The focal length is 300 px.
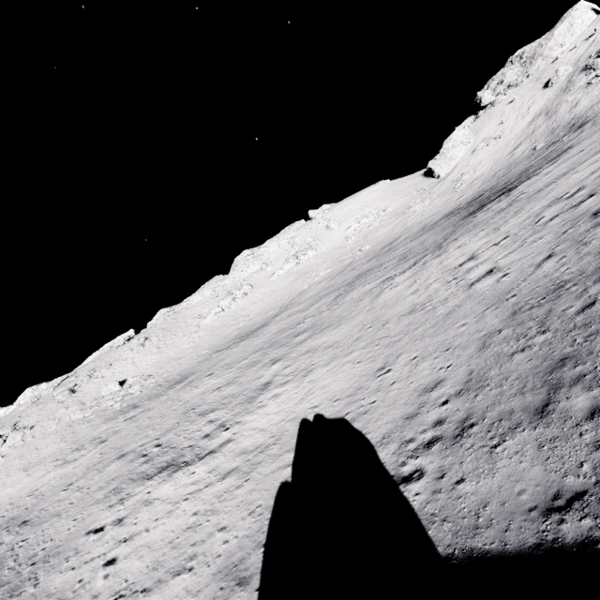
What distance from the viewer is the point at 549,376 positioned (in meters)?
8.55

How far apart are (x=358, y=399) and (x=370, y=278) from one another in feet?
58.0

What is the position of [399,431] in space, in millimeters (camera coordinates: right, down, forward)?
(3601, 4751, 10820)

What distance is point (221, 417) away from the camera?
20891 millimetres

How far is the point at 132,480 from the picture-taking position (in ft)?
61.6

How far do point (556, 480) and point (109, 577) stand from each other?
16.5 metres

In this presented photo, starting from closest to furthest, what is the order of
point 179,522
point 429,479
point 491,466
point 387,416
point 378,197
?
1. point 491,466
2. point 429,479
3. point 387,416
4. point 179,522
5. point 378,197

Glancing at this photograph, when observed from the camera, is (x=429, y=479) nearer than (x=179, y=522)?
Yes

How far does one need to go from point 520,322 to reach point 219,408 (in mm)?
19459

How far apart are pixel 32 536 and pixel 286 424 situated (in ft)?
56.8

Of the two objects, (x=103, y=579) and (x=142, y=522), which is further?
(x=142, y=522)

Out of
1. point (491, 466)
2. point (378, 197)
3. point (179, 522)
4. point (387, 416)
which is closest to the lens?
point (491, 466)

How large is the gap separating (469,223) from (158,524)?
2865 cm

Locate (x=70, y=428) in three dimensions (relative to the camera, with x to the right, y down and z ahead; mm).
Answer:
(-27793, 15630, 36375)

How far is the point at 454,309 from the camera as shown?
602 inches

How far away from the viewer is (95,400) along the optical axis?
40625 millimetres

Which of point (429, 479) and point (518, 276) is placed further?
point (518, 276)

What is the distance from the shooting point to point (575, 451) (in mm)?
6555

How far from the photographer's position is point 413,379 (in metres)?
12.8

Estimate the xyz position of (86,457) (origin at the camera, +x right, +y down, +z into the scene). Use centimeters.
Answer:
(-1933, 1423, 2719)

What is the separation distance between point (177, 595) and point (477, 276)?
61.9 ft

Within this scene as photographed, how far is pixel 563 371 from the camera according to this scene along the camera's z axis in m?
8.36

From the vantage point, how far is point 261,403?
19812mm
